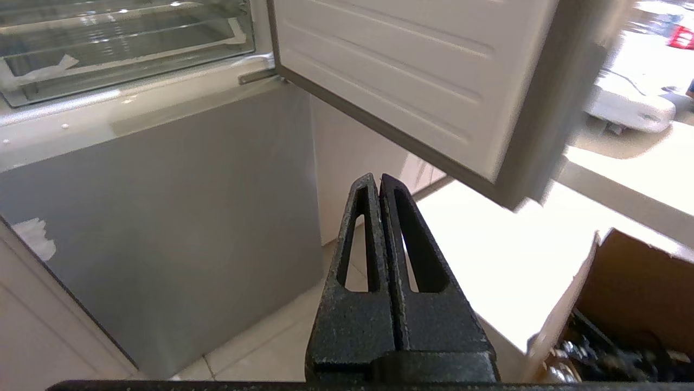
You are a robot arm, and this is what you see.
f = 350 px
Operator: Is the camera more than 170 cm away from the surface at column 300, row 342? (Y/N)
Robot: N
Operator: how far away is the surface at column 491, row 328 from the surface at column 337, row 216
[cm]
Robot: About 64.9 cm, straight-line.
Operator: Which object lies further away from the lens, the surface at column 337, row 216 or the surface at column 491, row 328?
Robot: Probably the surface at column 337, row 216.
